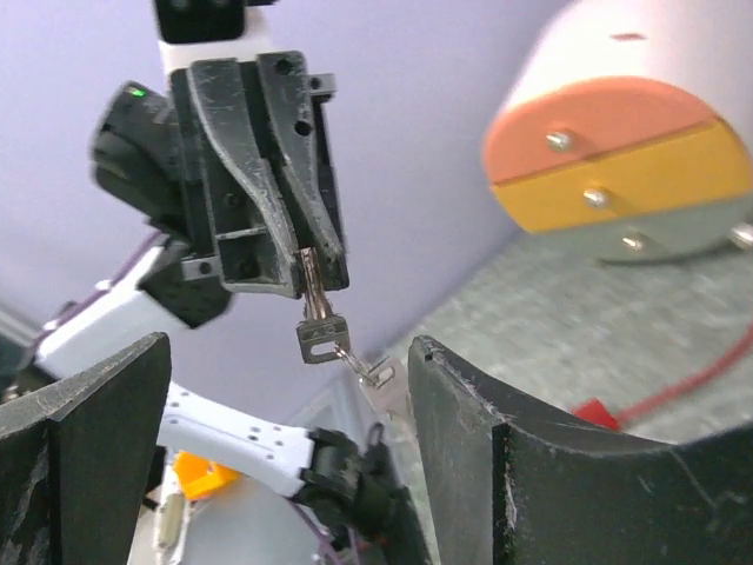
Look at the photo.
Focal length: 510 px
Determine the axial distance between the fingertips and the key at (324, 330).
2.0 cm.
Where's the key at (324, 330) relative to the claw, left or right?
Right.
